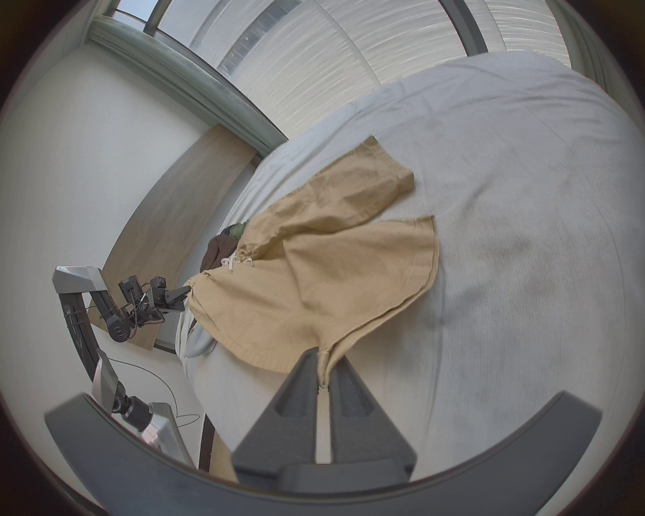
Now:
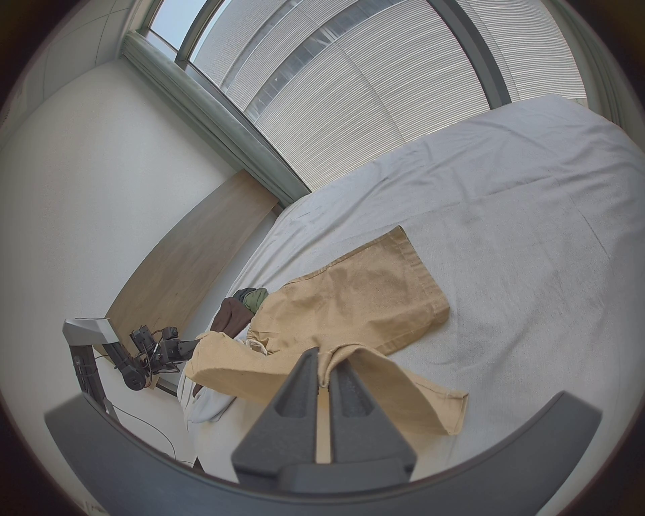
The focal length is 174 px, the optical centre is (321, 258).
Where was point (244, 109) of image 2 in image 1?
[217, 66]
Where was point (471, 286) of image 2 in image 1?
[434, 162]
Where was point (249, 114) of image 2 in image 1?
[222, 71]
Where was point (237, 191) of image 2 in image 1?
[214, 145]
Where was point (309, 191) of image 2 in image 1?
[287, 139]
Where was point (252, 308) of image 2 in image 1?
[238, 236]
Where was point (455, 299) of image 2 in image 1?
[421, 173]
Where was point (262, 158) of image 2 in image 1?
[238, 109]
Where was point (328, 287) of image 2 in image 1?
[308, 193]
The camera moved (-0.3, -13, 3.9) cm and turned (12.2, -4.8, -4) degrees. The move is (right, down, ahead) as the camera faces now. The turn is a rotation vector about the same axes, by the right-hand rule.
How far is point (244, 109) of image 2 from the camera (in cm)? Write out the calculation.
Match in image 1: (217, 66)
Lens distortion: too large to triangulate
Depth by eye ≈ 98.9 cm
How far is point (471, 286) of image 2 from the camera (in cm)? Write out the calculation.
Match in image 1: (434, 162)
Lens distortion: too large to triangulate
Depth by eye ≈ 19.8 cm
